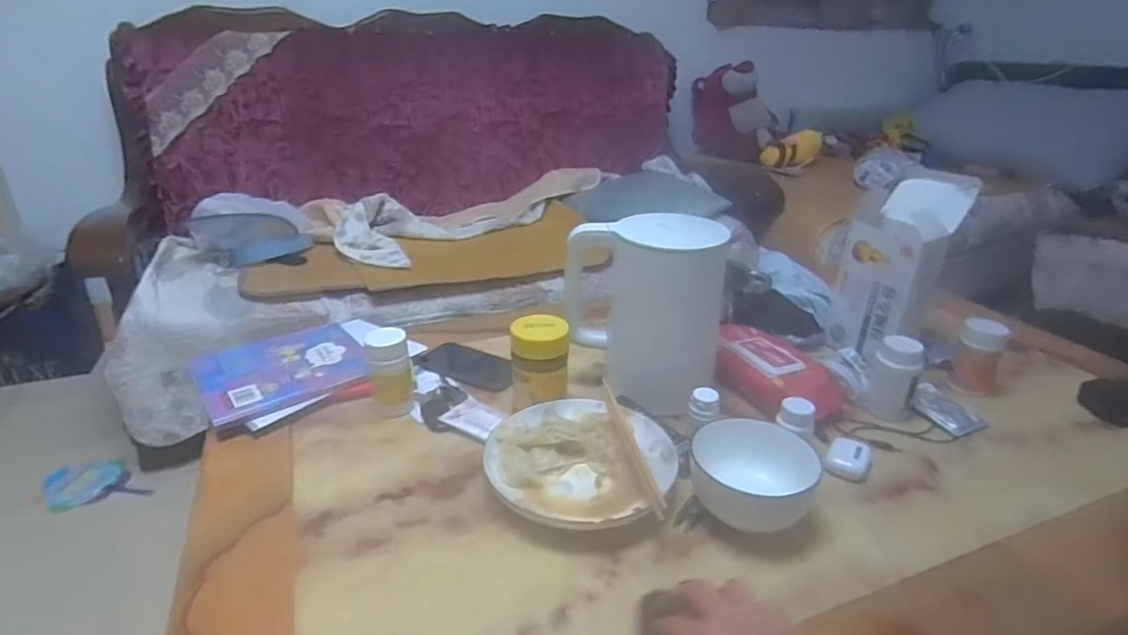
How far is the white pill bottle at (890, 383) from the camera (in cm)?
79.6
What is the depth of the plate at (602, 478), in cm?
66.4
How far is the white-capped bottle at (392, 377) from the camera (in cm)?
76.0
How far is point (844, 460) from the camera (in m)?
0.686
